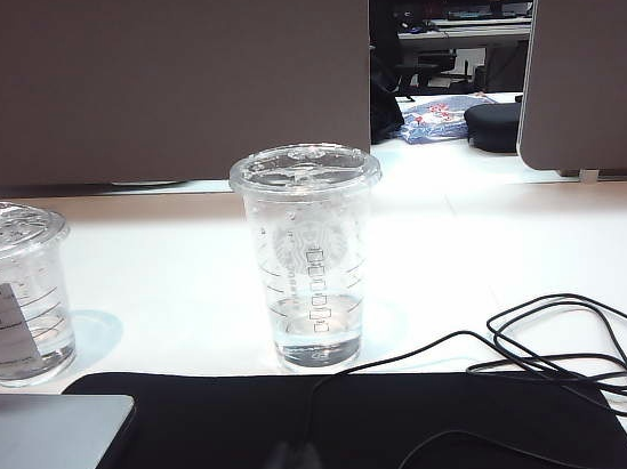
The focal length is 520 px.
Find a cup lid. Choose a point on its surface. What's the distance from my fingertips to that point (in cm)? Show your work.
Where the fingertips would meet: pixel (298, 467), depth: about 9.6 cm
Cup lid: pixel (303, 170), depth: about 31.8 cm
Ahead = object depth - fingertip depth = 31.8 - 9.6 = 22.2 cm
Right of the fingertips: about -1.8 cm
Down from the fingertips: about -9.5 cm
Total distance = sqrt(ahead^2 + right^2 + down^2) = sqrt(22.2^2 + (-1.8)^2 + (-9.5)^2) = 24.2 cm
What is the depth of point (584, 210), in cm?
63.4
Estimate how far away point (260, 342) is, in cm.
40.9
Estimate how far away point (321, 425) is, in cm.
31.7
